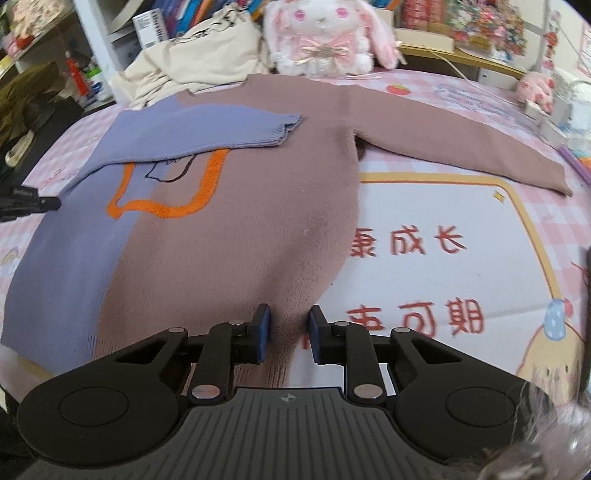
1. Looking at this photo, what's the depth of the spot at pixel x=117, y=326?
14.8cm
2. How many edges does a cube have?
Twelve edges
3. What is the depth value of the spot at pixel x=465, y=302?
15.7cm
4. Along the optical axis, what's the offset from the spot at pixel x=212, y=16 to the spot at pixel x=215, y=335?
-31.1cm
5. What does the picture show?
A black gripper is in front of a table where a brown and purple long-sleeved garment lies partly folded, with a plush toy and other items behind it.
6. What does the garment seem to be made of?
Soft knitted fabric
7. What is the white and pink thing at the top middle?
It is a plush bunny toy.
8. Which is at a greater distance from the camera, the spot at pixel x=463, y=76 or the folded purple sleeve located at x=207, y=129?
the spot at pixel x=463, y=76
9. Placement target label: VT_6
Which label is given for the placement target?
The placement target is labelled VT_6.
